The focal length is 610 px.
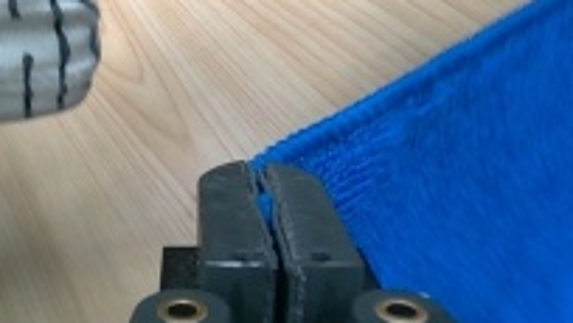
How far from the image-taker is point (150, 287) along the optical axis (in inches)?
7.28

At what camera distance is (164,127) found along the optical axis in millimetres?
230

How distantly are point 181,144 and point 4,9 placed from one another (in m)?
0.102

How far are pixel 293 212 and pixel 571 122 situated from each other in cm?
15.5

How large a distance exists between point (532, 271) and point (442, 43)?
0.342 feet

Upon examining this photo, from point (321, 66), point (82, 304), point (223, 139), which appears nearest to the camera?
point (82, 304)

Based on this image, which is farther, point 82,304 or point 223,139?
point 223,139

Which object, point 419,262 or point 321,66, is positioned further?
point 321,66

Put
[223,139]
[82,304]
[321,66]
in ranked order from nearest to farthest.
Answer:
[82,304] → [223,139] → [321,66]

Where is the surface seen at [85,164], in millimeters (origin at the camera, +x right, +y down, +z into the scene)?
(-74, 1, 218)

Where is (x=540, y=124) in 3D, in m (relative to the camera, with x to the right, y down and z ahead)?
(0.080, -0.012, 0.209)

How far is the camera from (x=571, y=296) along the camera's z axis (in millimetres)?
186

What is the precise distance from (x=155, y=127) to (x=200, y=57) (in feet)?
0.140

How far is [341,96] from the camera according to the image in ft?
0.781

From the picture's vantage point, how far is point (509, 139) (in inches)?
8.06

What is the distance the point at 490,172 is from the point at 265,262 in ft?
0.462

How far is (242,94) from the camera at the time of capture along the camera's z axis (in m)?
0.241

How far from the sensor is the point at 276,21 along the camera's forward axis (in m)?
0.270

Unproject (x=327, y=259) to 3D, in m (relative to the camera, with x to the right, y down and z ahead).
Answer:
(0.005, 0.012, 0.079)

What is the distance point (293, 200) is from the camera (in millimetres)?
94

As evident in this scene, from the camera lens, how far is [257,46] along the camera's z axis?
10.20 inches
